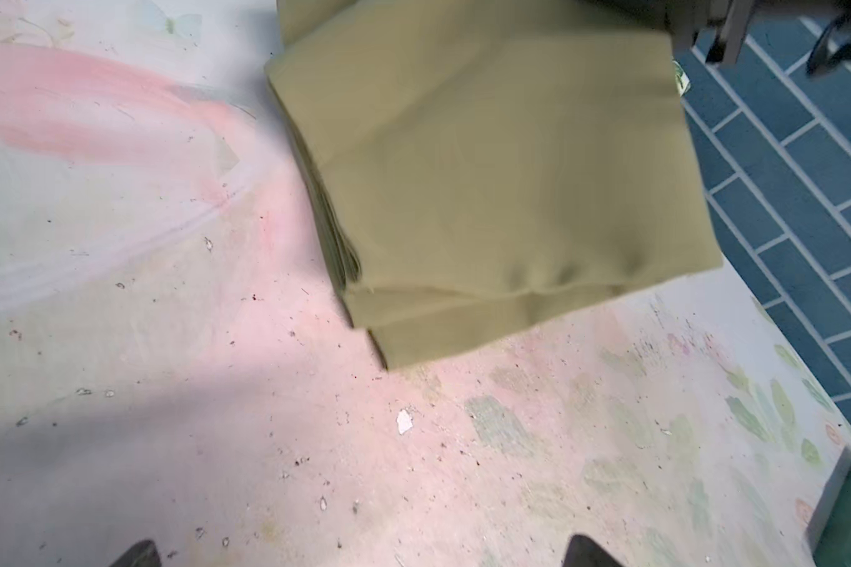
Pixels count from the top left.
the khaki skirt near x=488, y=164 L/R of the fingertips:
Right.
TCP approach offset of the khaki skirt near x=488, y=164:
16 centimetres.
